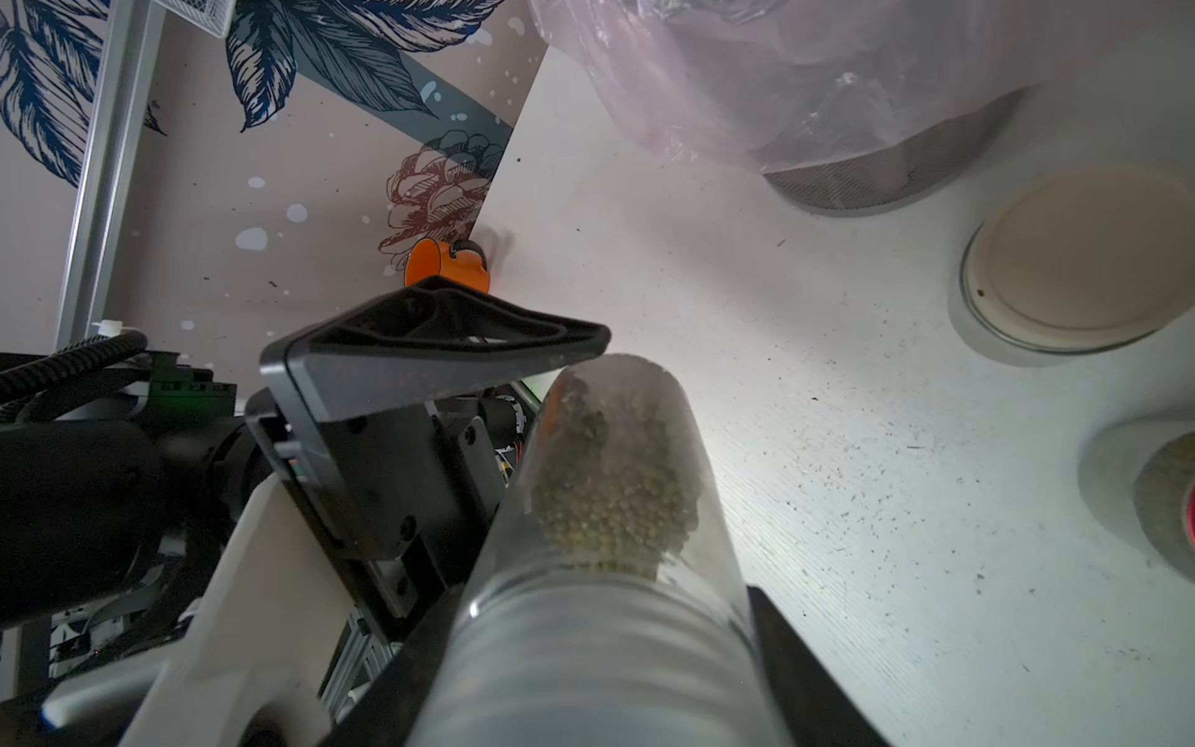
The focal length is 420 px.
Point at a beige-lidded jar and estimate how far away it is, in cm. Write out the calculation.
Pixel: (1079, 258)
Edge pixels: (1077, 169), (1077, 353)
Size in the image = 353 - 169 = 184 px
True size ≈ 8.1 cm
Depth = focal length · true size / size in the image = 420 · 8.1 / 184 = 18.5 cm
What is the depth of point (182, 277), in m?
0.514
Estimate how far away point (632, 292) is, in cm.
47.3
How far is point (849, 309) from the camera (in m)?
0.347
